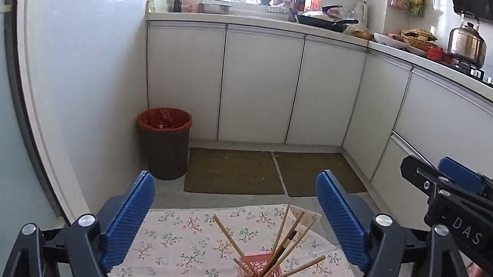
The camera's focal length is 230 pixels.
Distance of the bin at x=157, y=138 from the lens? 939 mm from the camera.
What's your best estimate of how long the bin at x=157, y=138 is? Roughly 366 mm.
